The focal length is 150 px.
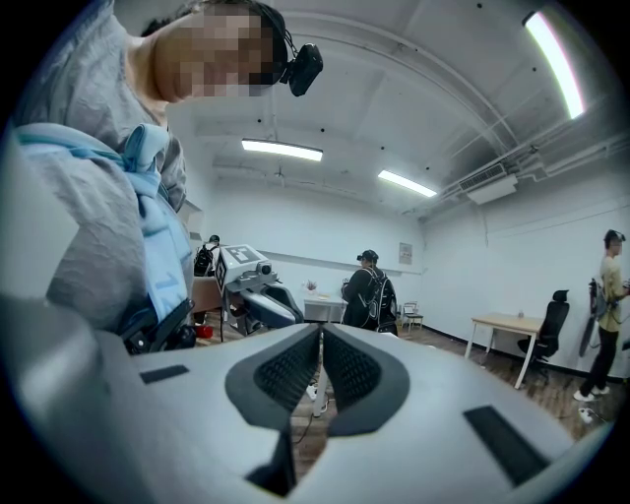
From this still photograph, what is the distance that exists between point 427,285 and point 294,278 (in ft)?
11.43

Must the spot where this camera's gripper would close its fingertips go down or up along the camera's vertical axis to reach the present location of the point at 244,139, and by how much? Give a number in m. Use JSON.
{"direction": "up", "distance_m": 1.695}

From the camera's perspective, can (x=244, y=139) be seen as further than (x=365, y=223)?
No

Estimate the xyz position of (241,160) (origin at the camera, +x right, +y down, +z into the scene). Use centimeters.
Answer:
(-167.9, -198.9, 278.6)

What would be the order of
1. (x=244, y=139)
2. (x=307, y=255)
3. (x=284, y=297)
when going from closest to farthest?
(x=284, y=297) < (x=244, y=139) < (x=307, y=255)

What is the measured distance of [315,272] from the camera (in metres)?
3.25

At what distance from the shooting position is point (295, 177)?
320.7 centimetres

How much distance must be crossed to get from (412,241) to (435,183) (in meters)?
1.67

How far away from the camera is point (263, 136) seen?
2208mm

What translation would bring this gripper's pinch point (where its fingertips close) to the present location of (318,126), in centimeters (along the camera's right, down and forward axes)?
(2.4, -207.6, 189.5)

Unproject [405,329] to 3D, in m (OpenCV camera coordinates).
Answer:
(2.110, 1.898, 3.023)

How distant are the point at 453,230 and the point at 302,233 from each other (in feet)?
12.03

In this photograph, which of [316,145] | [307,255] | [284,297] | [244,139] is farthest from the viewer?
[307,255]

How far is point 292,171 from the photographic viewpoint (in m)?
3.05

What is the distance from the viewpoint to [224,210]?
3.11 m

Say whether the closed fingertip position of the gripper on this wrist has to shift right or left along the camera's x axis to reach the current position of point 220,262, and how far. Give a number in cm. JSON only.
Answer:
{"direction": "left", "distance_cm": 15.6}

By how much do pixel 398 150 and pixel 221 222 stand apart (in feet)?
12.90

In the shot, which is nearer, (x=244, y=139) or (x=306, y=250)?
(x=244, y=139)

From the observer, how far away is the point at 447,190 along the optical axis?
2519 mm

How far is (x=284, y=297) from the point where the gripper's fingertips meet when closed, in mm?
123

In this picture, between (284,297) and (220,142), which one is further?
(220,142)

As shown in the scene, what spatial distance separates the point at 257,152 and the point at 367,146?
2126 mm

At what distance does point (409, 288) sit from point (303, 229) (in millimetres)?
3158

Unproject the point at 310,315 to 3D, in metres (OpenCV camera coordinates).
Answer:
(-0.150, 1.424, 3.088)

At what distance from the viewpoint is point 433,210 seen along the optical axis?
11.211 feet

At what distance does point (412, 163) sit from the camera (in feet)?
7.64

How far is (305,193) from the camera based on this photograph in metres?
3.44
